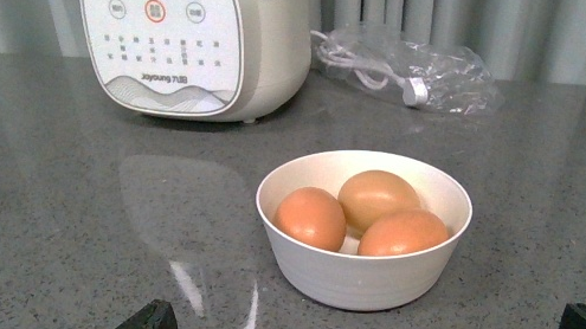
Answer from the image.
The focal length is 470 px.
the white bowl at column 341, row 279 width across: 10.4 centimeters.
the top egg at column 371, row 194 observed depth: 27.9 centimeters.
